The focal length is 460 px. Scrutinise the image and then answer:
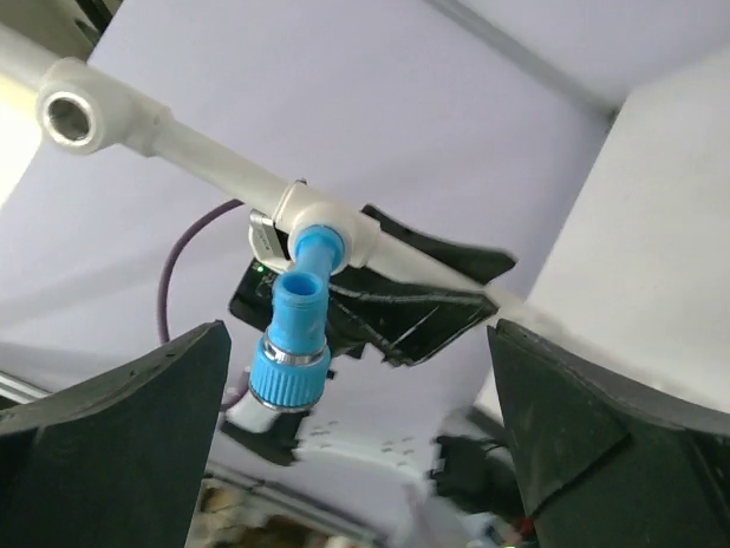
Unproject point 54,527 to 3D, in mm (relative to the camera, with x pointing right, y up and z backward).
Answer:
(-47, -38, -68)

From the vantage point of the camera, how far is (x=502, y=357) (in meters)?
0.143

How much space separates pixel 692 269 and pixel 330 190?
0.593m

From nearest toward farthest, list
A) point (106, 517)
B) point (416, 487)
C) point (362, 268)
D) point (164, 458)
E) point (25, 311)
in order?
point (106, 517), point (164, 458), point (362, 268), point (416, 487), point (25, 311)

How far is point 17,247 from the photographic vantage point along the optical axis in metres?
0.779

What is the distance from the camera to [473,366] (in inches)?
36.65

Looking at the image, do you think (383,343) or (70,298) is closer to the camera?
(383,343)

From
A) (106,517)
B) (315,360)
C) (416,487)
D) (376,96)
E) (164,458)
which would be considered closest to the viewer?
(106,517)

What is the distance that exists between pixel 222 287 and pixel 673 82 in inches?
34.60

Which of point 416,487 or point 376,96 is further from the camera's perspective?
point 376,96

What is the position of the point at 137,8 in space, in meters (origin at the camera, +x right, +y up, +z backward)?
(-0.412, 0.480, -0.828)

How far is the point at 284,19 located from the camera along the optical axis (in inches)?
34.58

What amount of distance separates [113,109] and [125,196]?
630 millimetres

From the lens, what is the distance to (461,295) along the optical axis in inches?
11.18

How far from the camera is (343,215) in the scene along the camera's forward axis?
0.276m

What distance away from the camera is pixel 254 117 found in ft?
2.835

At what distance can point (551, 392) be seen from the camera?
106 millimetres

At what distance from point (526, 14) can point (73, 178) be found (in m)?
0.884

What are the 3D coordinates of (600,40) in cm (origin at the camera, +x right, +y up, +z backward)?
(43.4, 43.0, -84.7)

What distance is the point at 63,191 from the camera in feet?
2.608

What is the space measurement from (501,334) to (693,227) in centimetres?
61.0

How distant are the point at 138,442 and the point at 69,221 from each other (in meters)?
0.855

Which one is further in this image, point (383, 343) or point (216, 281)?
point (216, 281)
